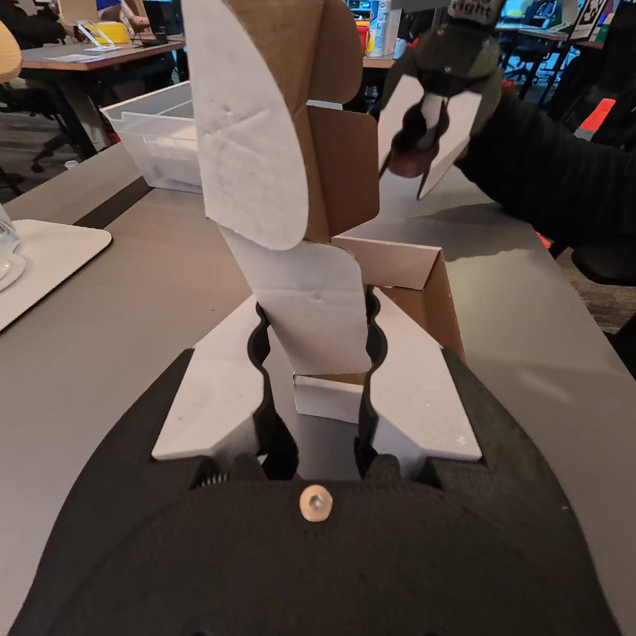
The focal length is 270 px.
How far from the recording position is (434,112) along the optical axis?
10.18 inches

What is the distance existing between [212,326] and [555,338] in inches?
12.50

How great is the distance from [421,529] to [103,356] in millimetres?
272

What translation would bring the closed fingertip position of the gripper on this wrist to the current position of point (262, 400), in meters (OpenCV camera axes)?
(-0.015, 0.038, -0.078)

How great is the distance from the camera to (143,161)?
39.7 centimetres

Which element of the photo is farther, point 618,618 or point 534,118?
point 534,118

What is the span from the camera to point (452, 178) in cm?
46.6

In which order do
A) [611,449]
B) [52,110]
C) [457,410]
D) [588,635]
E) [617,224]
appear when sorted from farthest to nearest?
[52,110]
[617,224]
[611,449]
[457,410]
[588,635]

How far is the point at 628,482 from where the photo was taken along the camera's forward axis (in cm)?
17.2

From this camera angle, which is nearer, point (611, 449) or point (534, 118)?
point (611, 449)

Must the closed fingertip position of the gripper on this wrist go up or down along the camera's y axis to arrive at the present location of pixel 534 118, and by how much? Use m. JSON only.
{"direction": "up", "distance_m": 0.215}

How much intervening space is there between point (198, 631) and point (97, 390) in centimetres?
23.3

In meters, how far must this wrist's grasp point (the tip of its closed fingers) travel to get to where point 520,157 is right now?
0.353

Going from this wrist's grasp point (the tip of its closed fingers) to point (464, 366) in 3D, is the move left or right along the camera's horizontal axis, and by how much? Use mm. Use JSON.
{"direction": "right", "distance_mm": 46}

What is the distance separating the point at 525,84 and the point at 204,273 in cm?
573.4

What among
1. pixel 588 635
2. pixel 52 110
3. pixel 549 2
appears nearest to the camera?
pixel 588 635

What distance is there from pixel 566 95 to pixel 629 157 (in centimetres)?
364.5

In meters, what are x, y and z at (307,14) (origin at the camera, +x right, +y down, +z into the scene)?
(-0.003, -0.082, 0.072)

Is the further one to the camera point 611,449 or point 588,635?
point 611,449

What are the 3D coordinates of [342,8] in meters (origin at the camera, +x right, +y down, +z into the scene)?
(0.011, -0.143, 0.123)

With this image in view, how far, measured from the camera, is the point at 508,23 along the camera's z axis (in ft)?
15.409

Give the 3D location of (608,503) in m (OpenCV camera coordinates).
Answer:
(0.180, 0.114, 0.165)

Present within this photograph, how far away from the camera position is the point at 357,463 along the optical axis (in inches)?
7.00

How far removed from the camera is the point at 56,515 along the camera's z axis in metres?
0.158

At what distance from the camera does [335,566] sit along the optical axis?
0.137 ft

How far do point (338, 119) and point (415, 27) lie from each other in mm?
2422

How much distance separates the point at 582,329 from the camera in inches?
9.93
